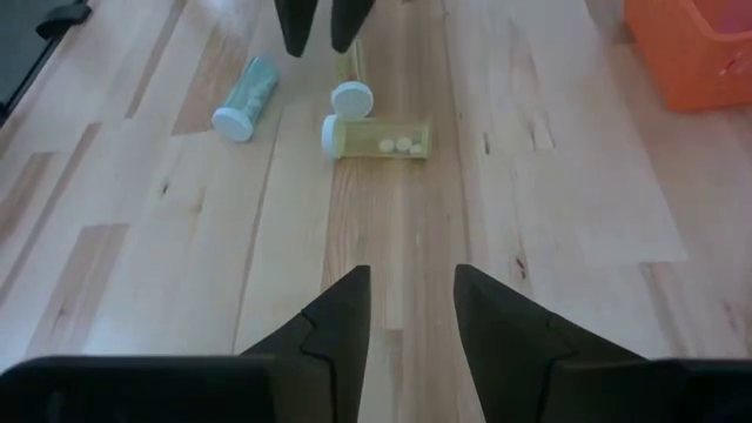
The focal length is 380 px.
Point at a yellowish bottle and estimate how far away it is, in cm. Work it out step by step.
Location: (382, 139)
Opposite edges: (322, 136), (429, 136)
Apparent span = 429 - 322 = 107 px
True span ≈ 6.4 cm
Depth = focal length · true span / apparent span = 380 · 6.4 / 107 = 22.7 cm
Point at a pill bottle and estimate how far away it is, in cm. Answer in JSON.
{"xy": [350, 94], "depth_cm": 23.8}
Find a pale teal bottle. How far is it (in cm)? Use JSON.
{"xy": [236, 115], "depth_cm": 24.9}
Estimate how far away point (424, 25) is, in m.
0.29
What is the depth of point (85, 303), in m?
0.23
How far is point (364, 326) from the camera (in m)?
0.09
